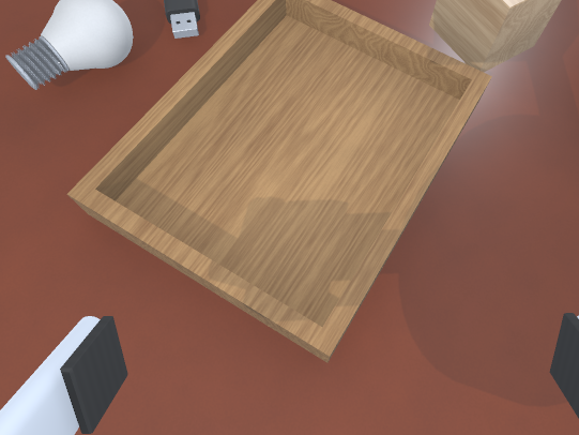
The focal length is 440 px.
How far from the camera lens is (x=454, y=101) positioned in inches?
8.34

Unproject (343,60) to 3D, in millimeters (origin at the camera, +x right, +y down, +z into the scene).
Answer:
(28, -79, 225)

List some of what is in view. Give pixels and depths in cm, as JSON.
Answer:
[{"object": "bulb", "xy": [76, 39], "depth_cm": 20.5}, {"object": "tray", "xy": [288, 161], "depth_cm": 20.0}, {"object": "cube", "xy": [496, 14], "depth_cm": 19.3}, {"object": "USB stick", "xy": [181, 4], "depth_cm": 23.5}]

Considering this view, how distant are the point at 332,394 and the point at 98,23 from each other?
18.3 cm

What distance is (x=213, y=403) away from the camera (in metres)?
0.161

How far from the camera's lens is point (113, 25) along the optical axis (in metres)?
0.208

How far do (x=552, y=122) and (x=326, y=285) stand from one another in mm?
141

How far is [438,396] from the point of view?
0.517ft

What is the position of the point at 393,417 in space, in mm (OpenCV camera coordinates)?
(38, 73, 156)

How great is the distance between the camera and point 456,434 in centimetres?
15.2

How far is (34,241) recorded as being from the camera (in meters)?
0.192

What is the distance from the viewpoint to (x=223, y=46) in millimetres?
211

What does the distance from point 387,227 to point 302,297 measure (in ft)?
0.142

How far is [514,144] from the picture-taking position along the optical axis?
20.4cm

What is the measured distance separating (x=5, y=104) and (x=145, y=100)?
6.2 cm
